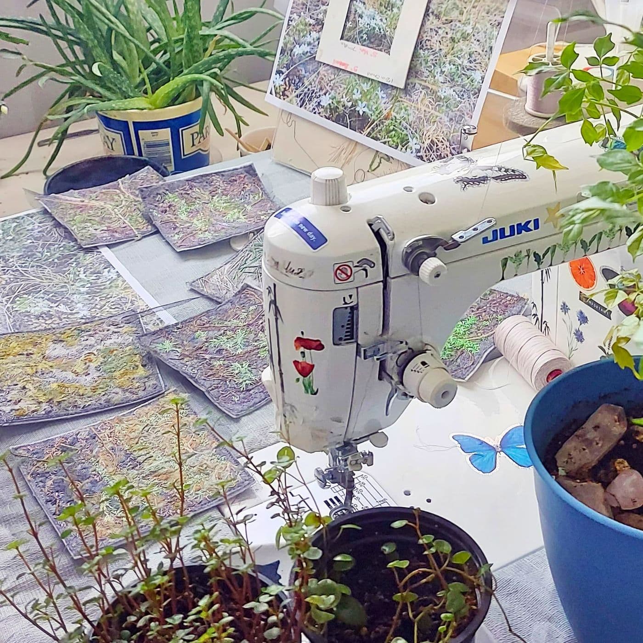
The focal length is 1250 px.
1. how far is it the black plastic plant pot at x=98, y=173 to the thread at x=530, y=351
Use centimeters. Roughly is fine. Format: JSON
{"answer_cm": 60}
2. how far is it the presser foot at x=343, y=474 to the rock in pot at x=592, y=440
Use centimeters. Roughly is fine. Format: JSON
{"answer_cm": 18}
3. how far is it the photo of plants at x=133, y=463 to the blue plastic pot at x=159, y=135
Use centimeters. Roughly is fine. Format: JSON
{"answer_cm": 53}
4. how far is it the spot at pixel x=257, y=500 to the spot at pixel x=122, y=218
Use centimeters. Roughly is fine. Format: JSON
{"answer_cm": 47}
5. how far is it the spot at pixel x=183, y=459 to the spot at pixel x=298, y=13
Use centimeters. Roughly is fine. Format: JSON
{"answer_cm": 59}
6. What distance separates the rock in pot at x=592, y=440 from the camera? Use centimeters. Roughly is fine. Format: JSON
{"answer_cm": 89}
7. What distance is the spot at pixel x=298, y=13 from the camera at? Use centimeters. Roughly is fine. Format: JSON
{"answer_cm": 139}
